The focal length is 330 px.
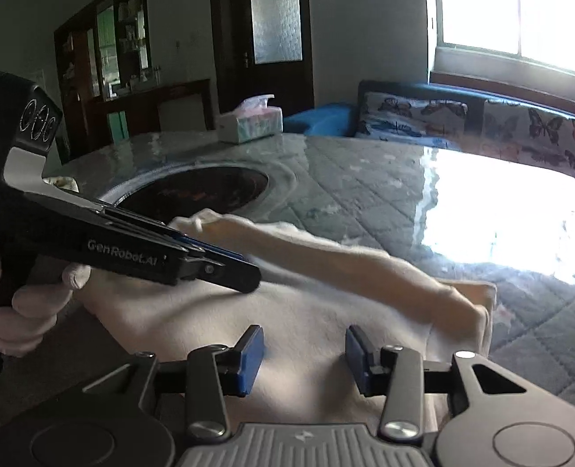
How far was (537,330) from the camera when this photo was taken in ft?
0.561

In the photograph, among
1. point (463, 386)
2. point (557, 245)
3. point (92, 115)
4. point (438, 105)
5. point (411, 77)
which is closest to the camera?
point (463, 386)

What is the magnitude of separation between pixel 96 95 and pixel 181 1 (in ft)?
7.595

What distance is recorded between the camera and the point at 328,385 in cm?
12.0

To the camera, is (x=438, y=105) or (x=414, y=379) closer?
(x=414, y=379)

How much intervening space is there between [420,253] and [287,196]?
0.180 m

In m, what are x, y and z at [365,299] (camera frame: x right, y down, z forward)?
(0.047, 0.040, 0.193)

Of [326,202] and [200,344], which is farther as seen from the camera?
[326,202]

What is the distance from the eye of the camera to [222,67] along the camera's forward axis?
241.3 cm

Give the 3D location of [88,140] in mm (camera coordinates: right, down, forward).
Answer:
(-2708, -1297, 3773)

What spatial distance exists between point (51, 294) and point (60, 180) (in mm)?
510

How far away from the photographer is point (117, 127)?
12.894 ft

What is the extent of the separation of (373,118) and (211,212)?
164.6cm

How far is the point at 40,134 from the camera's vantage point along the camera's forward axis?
6.23 inches

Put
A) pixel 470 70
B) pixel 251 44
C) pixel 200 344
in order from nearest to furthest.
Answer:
pixel 200 344
pixel 470 70
pixel 251 44

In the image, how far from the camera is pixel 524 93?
5.435ft

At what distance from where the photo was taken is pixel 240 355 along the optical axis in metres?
0.089

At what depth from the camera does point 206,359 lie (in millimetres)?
81

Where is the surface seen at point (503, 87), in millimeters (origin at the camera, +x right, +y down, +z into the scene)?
(1443, -1025, 1719)

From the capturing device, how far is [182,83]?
2.396m

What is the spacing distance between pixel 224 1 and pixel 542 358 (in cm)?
287.4

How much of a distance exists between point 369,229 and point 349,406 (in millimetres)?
217
